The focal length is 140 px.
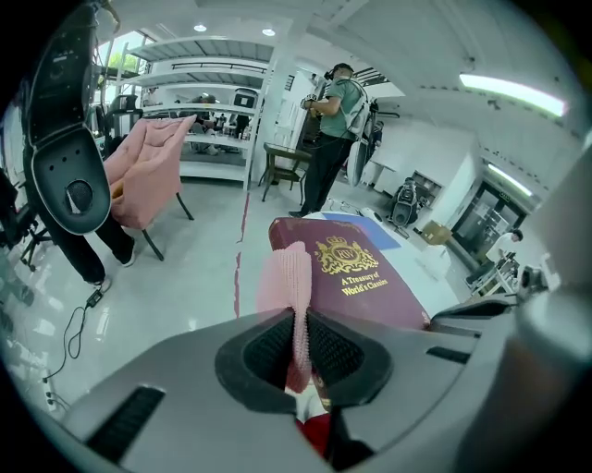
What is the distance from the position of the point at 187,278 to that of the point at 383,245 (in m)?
1.001

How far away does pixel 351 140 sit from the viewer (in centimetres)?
103.8

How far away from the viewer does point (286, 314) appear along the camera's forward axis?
9.2cm

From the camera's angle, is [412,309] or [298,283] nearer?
[298,283]

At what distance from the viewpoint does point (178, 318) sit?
21.33 inches

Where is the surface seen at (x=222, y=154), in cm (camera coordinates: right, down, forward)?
(-124.4, -140.1, 195.3)

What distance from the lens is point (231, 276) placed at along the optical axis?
2.715 feet

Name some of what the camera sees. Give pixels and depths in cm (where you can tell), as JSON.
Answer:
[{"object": "pink chair", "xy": [147, 171]}, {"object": "person", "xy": [327, 129], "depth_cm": 103.0}, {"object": "cloth", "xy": [291, 277], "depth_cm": 10.7}, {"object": "book", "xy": [356, 277], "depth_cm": 15.3}]

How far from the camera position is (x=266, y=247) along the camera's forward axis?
3.631ft

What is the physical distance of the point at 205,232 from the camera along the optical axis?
1.026 meters

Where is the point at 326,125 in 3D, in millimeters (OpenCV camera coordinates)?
(260, -1007, 1020)

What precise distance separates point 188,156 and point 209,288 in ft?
7.049

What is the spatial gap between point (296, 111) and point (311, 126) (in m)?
0.870

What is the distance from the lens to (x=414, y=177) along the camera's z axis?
8.528 feet

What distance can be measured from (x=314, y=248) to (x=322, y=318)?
0.317 feet

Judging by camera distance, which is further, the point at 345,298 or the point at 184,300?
the point at 184,300

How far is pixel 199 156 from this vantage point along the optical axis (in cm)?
171.1

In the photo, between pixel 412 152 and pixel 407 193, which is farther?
pixel 412 152
